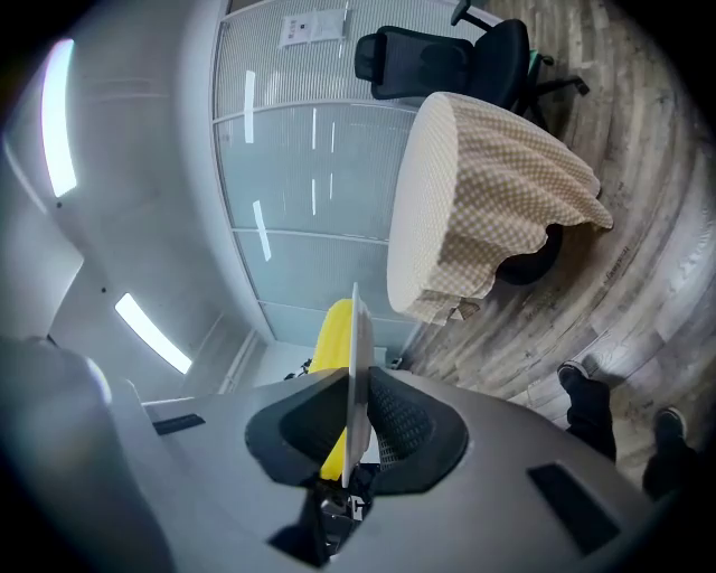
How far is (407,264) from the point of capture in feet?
2.028

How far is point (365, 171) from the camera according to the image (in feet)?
3.644

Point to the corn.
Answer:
(327, 337)

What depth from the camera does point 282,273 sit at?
181.2 cm

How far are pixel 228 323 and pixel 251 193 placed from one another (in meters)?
2.386

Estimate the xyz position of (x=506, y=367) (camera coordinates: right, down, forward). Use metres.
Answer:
(0.826, 0.465, 0.723)

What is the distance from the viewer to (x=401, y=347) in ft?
8.483

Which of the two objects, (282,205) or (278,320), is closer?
(282,205)

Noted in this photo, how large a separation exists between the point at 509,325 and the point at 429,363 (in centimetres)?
116.6

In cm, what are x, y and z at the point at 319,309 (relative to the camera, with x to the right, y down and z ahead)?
(-52.7, 31.1, 215.0)

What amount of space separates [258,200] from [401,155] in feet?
4.065

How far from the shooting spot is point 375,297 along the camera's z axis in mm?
1921

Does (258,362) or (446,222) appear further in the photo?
(258,362)

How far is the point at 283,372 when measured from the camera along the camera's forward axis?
2564mm

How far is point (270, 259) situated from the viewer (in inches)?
66.79

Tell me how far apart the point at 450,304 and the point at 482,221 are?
26.1cm

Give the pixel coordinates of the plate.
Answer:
(355, 337)

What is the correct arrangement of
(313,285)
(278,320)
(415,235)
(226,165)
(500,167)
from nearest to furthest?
(500,167), (415,235), (226,165), (313,285), (278,320)

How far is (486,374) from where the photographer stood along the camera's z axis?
870 mm
